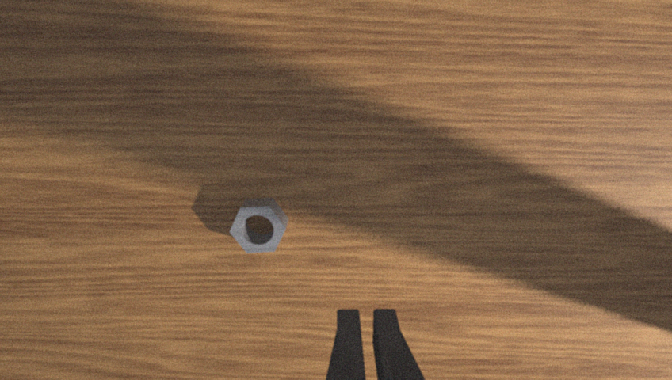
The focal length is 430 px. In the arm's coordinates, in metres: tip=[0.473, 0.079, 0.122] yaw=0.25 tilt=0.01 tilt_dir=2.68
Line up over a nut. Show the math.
Nut: at (255, 238)
Where the gripper would land: (353, 213)
Error right in the image: about -0.053 m
Error up in the image: about -0.012 m
Image right, in the arm's axes = (cos(yaw), sin(yaw)) = (cos(0.25), sin(0.25)) = (0.969, 0.247)
Image up, in the arm's axes = (-sin(yaw), cos(yaw)) = (-0.247, 0.969)
Move = error right * image right + error up * image up = -0.053 * (0.969, 0.247) + (-0.012) * (-0.247, 0.969) = (-0.048, -0.025) m
New position = tip + move = (0.473, 0.079) + (-0.048, -0.025) = (0.425, 0.054) m
Distance to move = sqrt((-0.048)^2 + (-0.025)^2) = 0.054 m
Already lined up (within 0.02 m)? 0.054 >= 0.02, so no
